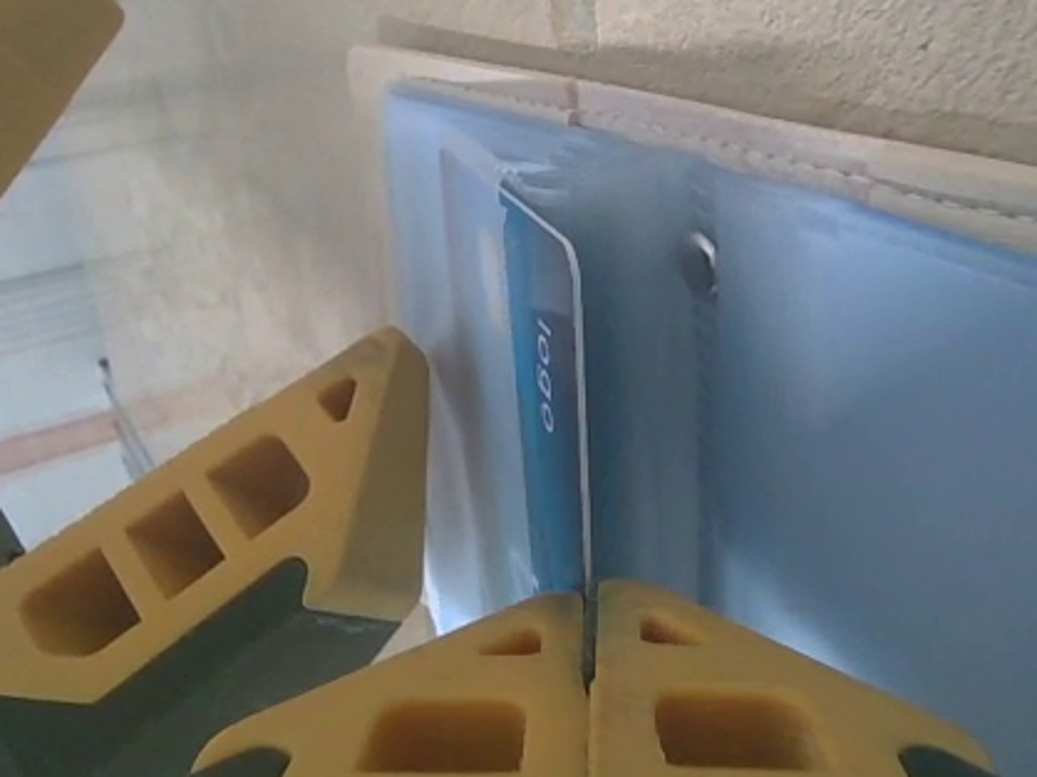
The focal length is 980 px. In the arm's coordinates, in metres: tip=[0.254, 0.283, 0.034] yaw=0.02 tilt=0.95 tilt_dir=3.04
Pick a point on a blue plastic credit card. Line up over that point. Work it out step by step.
Blue plastic credit card: at (554, 413)
Spot straight below the gripper: (768, 549)
Offset right in the picture ≈ -0.022 m
Offset up in the picture ≈ 0.011 m
Picture right, in the arm's axes = (cos(yaw), sin(yaw)) = (cos(0.02), sin(0.02)) = (1.000, 0.020)
Picture up, in the arm's axes = (-sin(yaw), cos(yaw)) = (-0.020, 1.000)
Move = offset right × picture right + offset up × picture up = -0.022 × (1.000, 0.020) + 0.011 × (-0.020, 1.000) = (-0.022, 0.011) m
Goal = tip + move = (0.254, 0.283) + (-0.022, 0.011) = (0.232, 0.294) m
Distance to move = √((-0.022)² + 0.011²) = 0.025 m
Lined up to begin with (within 0.02 m)? 0.025 ≥ 0.02, so no
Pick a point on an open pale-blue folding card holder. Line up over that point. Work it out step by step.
Open pale-blue folding card holder: at (993, 438)
Spot straight below the gripper: (768, 549)
Offset right in the picture ≈ 0.026 m
Offset up in the picture ≈ 0.025 m
Picture right, in the arm's axes = (cos(yaw), sin(yaw)) = (cos(0.02), sin(0.02)) = (1.000, 0.020)
Picture up, in the arm's axes = (-sin(yaw), cos(yaw)) = (-0.020, 1.000)
Move = offset right × picture right + offset up × picture up = 0.026 × (1.000, 0.020) + 0.025 × (-0.020, 1.000) = (0.025, 0.026) m
Goal = tip + move = (0.254, 0.283) + (0.025, 0.026) = (0.279, 0.309) m
Distance to move = √(0.025² + 0.026²) = 0.036 m
Lined up to begin with (within 0.02 m)? 0.036 ≥ 0.02, so no
